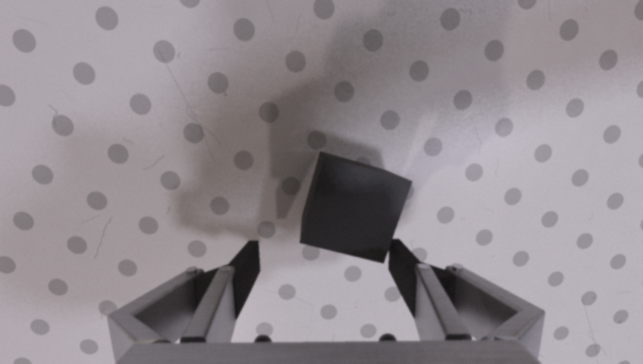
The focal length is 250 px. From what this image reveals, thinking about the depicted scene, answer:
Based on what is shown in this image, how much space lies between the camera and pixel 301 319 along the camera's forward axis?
194 millimetres

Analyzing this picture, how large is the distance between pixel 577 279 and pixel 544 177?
9.3cm

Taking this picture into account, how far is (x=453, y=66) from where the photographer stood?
0.545 feet

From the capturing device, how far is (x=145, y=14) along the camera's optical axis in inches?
5.96

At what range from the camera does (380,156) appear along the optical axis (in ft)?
0.57

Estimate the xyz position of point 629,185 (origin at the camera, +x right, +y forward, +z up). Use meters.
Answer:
(0.231, 0.188, -0.003)

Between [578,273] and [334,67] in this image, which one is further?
[578,273]

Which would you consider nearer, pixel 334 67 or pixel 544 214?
pixel 334 67

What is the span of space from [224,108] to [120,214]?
0.10 metres

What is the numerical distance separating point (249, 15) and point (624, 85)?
25.9 centimetres

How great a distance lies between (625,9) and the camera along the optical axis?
165mm

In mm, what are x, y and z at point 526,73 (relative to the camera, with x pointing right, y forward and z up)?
(139, 169, 74)

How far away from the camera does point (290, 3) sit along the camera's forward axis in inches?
6.08

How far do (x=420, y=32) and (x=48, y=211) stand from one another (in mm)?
274

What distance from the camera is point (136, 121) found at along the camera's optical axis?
0.16 meters

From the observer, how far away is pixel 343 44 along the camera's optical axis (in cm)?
16.0
